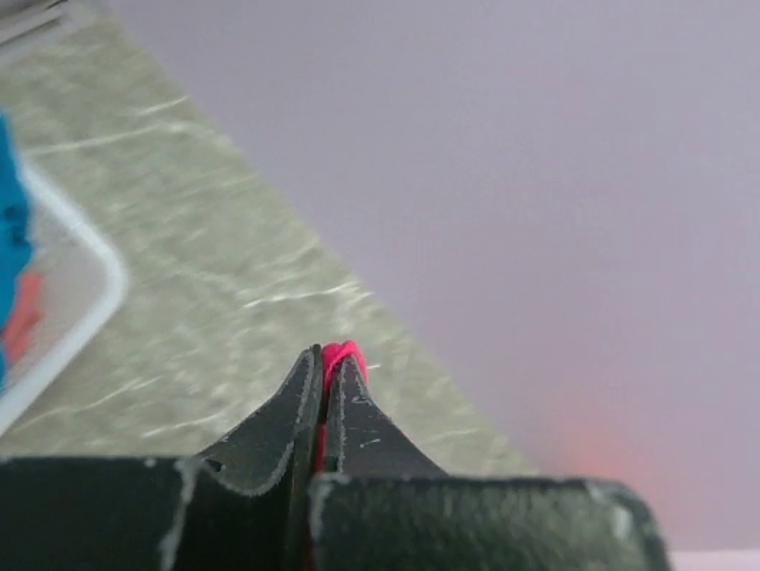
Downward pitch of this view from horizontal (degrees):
38 deg
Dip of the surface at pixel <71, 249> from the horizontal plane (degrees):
69 deg
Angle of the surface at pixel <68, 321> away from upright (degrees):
20 deg
